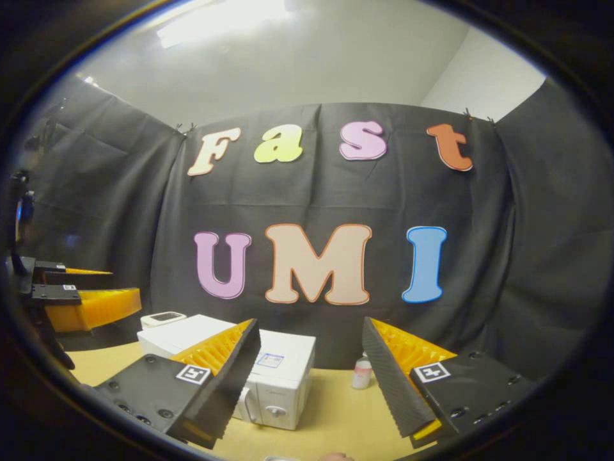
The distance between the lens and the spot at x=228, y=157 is 33.5 inches.
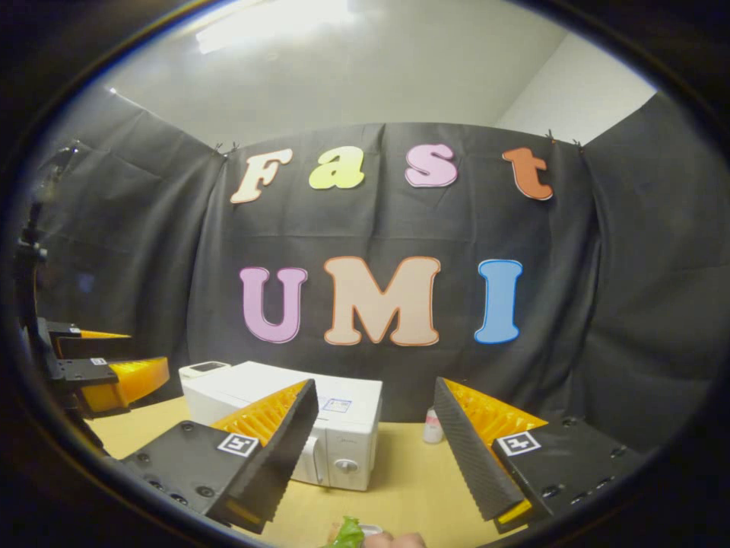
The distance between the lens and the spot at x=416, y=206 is 30.0 inches.
